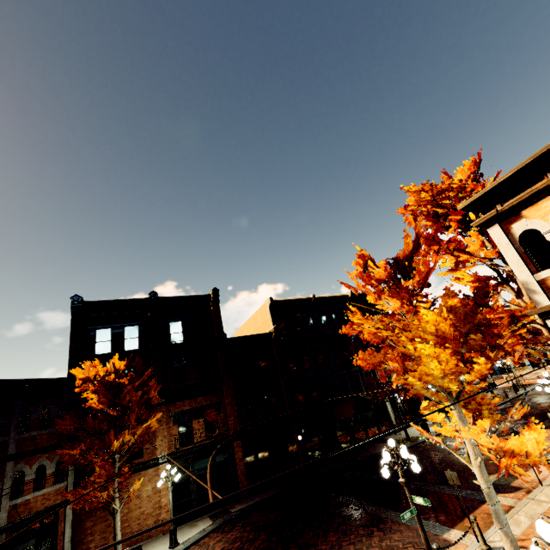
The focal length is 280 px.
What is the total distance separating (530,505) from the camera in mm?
10148

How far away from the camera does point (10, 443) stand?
44.3ft

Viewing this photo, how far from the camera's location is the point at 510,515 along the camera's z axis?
988 centimetres

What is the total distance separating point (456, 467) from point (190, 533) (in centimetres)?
1547

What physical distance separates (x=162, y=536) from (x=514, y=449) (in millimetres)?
18938

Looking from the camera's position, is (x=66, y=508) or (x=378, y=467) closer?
(x=66, y=508)

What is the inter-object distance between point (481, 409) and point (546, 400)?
941 inches

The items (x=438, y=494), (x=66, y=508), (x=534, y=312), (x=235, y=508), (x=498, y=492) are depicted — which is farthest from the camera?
(x=235, y=508)

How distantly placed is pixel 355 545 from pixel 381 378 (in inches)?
286

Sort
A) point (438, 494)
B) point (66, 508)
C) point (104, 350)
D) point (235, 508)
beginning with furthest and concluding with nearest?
point (104, 350) > point (235, 508) > point (66, 508) > point (438, 494)

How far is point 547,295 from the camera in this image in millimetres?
7062

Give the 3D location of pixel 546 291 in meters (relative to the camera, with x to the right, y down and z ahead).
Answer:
(7.01, 0.43, 7.09)

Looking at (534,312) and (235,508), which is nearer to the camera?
(534,312)

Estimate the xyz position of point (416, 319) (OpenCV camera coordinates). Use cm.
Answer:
(445, 139, 866)

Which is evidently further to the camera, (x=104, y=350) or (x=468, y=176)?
(x=104, y=350)

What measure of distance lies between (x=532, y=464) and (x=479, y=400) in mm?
2240

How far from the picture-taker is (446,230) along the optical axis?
57.5ft

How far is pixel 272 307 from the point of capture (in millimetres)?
27062

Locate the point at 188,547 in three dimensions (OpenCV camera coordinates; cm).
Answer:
(-440, 1390, 1401)

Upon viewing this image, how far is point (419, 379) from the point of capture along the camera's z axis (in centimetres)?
859

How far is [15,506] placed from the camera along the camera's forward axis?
13016mm

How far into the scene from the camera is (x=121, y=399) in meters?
15.4

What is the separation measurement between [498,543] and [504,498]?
354cm
